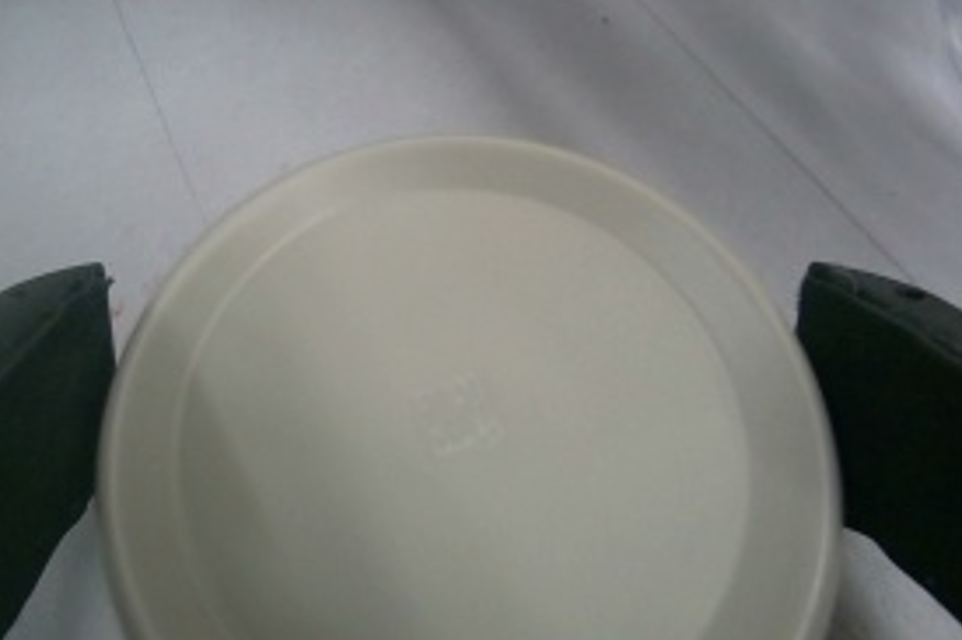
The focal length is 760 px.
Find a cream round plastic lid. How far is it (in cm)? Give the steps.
Position in the image: (470, 414)
Endpoints: (110, 405), (820, 405)
Span in pixels = 820 - 110 = 710 px
Real span ≈ 7.1 cm
Distance from the camera = focal length * real span / span in pixels = 760 * 7.1 / 710 = 7.6 cm
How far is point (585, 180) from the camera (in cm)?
9.0
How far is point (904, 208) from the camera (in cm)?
11.9
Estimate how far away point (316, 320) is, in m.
0.084
